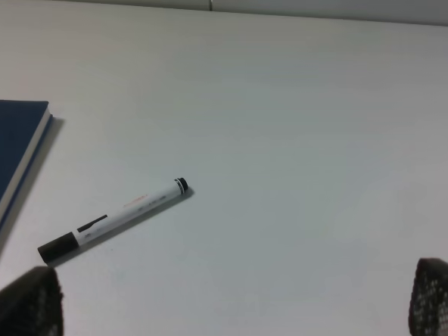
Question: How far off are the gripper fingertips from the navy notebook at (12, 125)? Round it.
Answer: 43 centimetres

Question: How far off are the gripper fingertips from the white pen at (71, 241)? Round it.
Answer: 31 centimetres

